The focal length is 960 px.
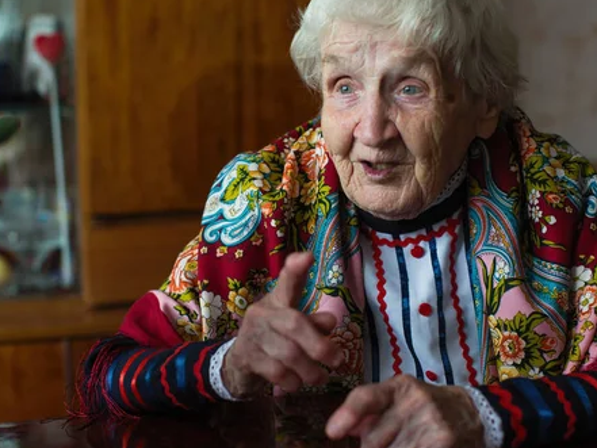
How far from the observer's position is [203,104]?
235 cm

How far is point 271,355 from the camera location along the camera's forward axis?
1.09 m

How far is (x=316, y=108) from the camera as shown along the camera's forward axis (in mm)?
2447

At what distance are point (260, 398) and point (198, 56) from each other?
1.30 meters

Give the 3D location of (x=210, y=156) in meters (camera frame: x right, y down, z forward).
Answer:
(-0.22, -0.17, 2.37)

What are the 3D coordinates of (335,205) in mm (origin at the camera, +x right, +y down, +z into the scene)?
(54, -28, 1431)

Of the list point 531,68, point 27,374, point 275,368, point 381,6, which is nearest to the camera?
point 275,368

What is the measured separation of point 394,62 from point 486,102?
203 mm

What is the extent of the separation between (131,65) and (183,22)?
163mm

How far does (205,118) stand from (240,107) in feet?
0.31

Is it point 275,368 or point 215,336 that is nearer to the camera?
point 275,368

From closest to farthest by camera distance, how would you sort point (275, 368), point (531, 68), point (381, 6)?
point (275, 368)
point (381, 6)
point (531, 68)

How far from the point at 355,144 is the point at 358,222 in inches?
5.6

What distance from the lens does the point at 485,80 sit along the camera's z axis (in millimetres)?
1426

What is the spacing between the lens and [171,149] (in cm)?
235

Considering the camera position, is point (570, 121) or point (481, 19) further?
point (570, 121)

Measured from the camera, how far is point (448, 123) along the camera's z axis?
4.55 feet

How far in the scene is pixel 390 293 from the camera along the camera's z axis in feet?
4.73

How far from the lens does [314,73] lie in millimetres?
1524

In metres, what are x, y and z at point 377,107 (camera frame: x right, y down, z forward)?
(0.11, -0.16, 1.34)

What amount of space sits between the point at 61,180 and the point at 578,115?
1.65 m

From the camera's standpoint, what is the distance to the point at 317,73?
4.96 ft

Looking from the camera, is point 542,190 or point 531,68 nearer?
point 542,190
